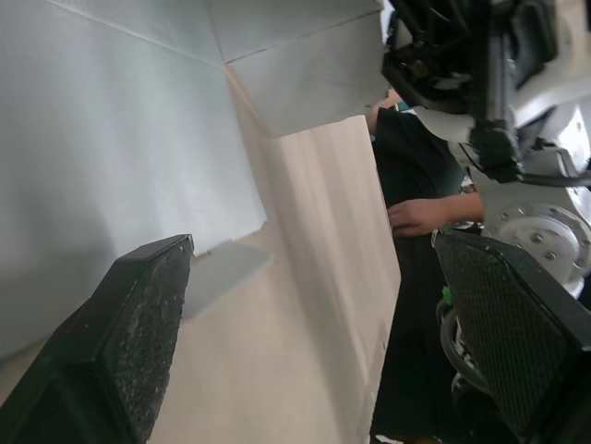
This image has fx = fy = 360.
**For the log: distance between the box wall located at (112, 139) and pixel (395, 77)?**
Around 0.137 meters.

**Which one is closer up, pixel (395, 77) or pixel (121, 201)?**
Pixel (121, 201).

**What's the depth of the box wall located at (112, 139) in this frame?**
Around 0.104 meters.

